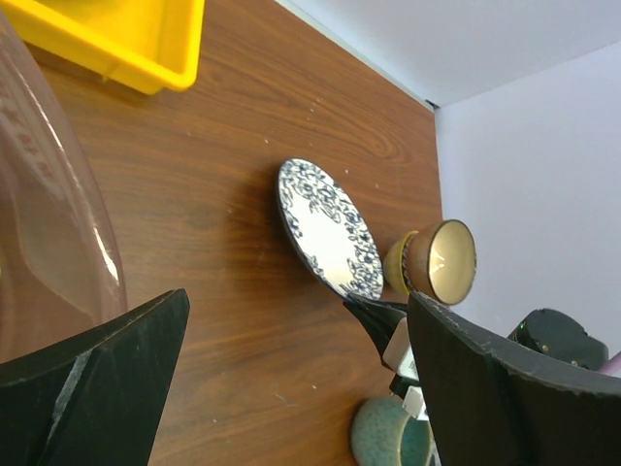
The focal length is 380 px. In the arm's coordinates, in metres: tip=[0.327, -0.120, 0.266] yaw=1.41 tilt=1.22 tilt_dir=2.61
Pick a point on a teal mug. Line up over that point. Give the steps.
Teal mug: at (389, 437)
Going straight down, the gripper lands at: (92, 310)
Gap right in the picture ~ 0.349 m
Gap up in the picture ~ -0.154 m
Picture right, in the arm's axes = (cos(yaw), sin(yaw)) = (cos(1.41), sin(1.41)) = (0.160, 0.987)
Picture up, in the arm's axes = (-sin(yaw), cos(yaw)) = (-0.987, 0.160)
Move = gap right * picture right + gap up * picture up = 0.349 * (0.160, 0.987) + (-0.154) * (-0.987, 0.160) = (0.208, 0.320) m
New position = tip + move = (0.327, -0.120) + (0.208, 0.320) = (0.535, 0.200) m
Distance to move = sqrt(0.208**2 + 0.320**2) = 0.382 m
Already lined up (within 0.02 m)? 0.382 >= 0.02, so no
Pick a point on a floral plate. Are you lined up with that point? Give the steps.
Floral plate: at (331, 237)
Going straight down, the gripper lands at: (92, 310)
Gap right in the picture ~ 0.278 m
Gap up in the picture ~ 0.106 m
Picture right, in the arm's axes = (cos(yaw), sin(yaw)) = (cos(1.41), sin(1.41)) = (0.160, 0.987)
Picture up, in the arm's axes = (-sin(yaw), cos(yaw)) = (-0.987, 0.160)
Move = gap right * picture right + gap up * picture up = 0.278 * (0.160, 0.987) + 0.106 * (-0.987, 0.160) = (-0.060, 0.291) m
New position = tip + move = (0.327, -0.120) + (-0.060, 0.291) = (0.267, 0.171) m
Distance to move = sqrt((-0.060)**2 + 0.291**2) = 0.297 m
Lined up (within 0.02 m)? 0.297 >= 0.02, so no
